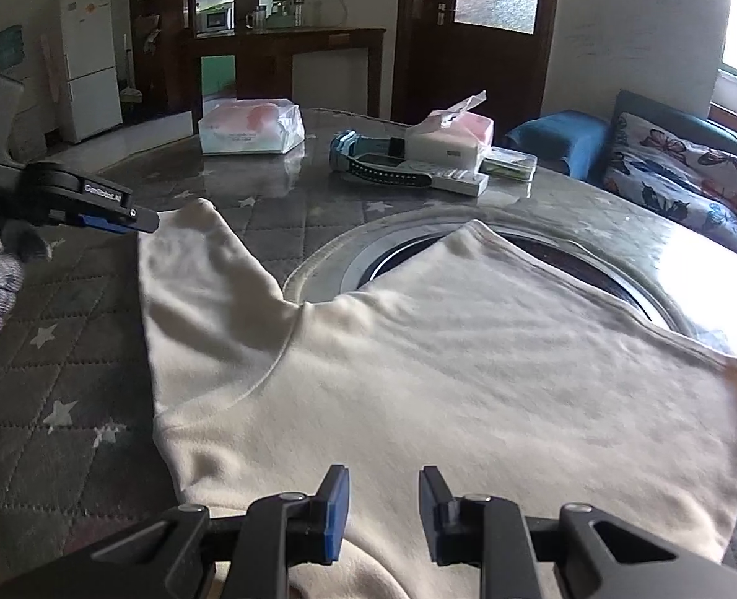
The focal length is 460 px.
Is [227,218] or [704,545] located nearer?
[704,545]

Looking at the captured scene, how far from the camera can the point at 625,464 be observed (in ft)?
0.67

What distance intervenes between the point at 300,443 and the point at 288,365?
0.05 meters

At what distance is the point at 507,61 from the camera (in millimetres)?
2095

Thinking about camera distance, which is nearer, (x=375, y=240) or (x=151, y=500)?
(x=151, y=500)

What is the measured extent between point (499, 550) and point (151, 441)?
0.657 feet

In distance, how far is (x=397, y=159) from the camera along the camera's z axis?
53.4 cm

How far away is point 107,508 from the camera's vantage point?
0.18m

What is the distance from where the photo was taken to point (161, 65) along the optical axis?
3.46 metres

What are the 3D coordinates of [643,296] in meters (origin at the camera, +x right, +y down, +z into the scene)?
(0.235, -0.010, 0.346)

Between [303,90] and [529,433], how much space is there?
2792 millimetres

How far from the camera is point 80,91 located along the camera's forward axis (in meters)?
3.01

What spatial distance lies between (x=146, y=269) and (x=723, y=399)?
0.44 m

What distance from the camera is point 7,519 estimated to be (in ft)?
0.54

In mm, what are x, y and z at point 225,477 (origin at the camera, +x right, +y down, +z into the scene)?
(-66, 79, 191)

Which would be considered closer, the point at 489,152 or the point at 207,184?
the point at 207,184

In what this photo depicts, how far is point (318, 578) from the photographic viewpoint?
0.500 feet
